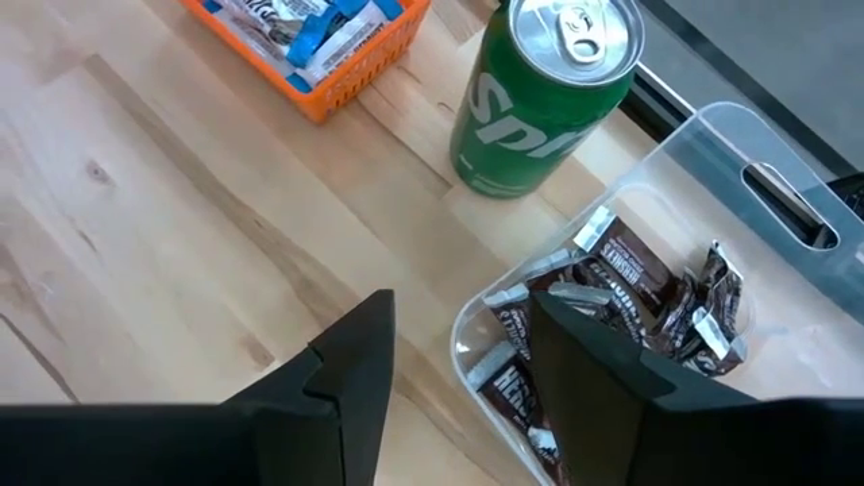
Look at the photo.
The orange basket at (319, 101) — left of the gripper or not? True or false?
True.
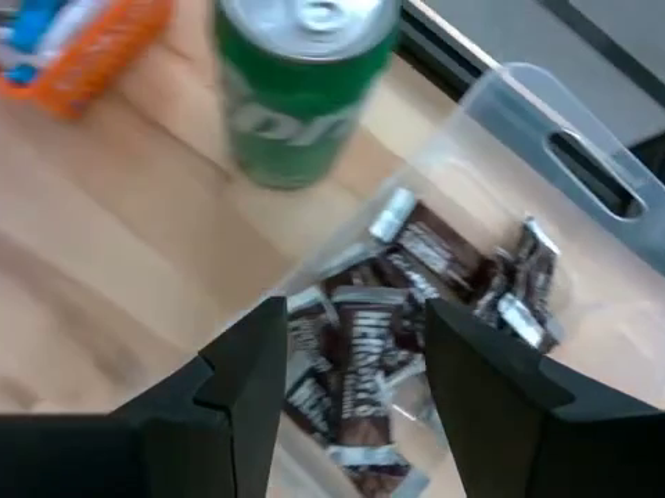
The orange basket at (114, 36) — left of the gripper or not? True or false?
True.
